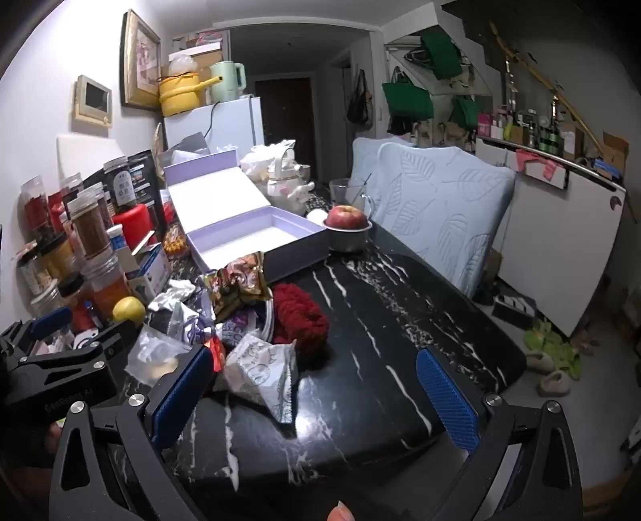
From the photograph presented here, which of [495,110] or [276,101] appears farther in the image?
[276,101]

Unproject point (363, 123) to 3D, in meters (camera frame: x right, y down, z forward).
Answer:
(0.473, -1.472, 2.072)

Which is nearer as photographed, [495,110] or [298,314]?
[298,314]

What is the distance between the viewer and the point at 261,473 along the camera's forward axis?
0.160 metres

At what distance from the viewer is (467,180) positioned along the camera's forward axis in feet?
1.591

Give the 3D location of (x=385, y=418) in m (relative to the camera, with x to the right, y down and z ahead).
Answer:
(0.067, 0.140, 0.202)

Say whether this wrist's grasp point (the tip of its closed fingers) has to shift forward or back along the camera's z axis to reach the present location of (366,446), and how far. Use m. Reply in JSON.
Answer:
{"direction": "forward", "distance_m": 0.050}

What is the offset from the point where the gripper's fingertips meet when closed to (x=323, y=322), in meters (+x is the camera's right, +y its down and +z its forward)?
(0.007, 0.018, 0.140)

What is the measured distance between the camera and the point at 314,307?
27.6cm

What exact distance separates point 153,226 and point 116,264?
0.772 ft

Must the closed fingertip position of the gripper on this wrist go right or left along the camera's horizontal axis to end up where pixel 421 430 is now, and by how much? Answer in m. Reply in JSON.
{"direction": "right", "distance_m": 0.099}

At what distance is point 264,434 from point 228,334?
0.121 meters

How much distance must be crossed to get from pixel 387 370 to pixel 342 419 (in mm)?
77

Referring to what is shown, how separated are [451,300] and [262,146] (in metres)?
0.667

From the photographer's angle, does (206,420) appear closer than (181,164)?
Yes

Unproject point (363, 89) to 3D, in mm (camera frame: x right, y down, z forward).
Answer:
(472, -1811, 1910)

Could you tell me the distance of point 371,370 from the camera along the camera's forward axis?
254 millimetres

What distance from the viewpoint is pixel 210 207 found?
1.798ft

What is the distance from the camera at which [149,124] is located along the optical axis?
86.0 cm

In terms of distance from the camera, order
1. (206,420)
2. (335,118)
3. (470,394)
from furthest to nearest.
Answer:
(335,118), (206,420), (470,394)

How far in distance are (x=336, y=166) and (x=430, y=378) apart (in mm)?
3746

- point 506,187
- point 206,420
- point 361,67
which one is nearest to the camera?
point 206,420

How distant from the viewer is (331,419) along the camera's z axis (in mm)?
208

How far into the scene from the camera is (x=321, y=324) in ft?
0.878

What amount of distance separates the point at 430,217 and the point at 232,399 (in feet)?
1.936

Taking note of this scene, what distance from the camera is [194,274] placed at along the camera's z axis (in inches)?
17.76

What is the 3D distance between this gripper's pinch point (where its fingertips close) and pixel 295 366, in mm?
130
